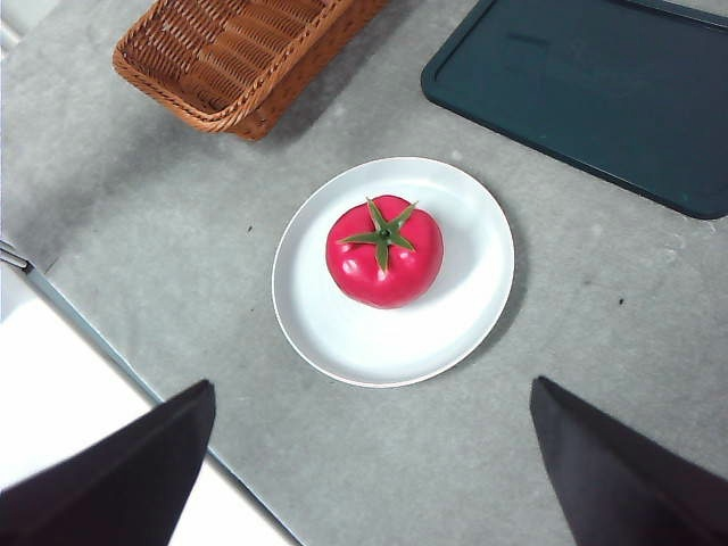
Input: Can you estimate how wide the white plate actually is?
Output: 18.4 cm
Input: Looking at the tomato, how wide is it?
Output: 7.7 cm
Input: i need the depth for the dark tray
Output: 40.2 cm
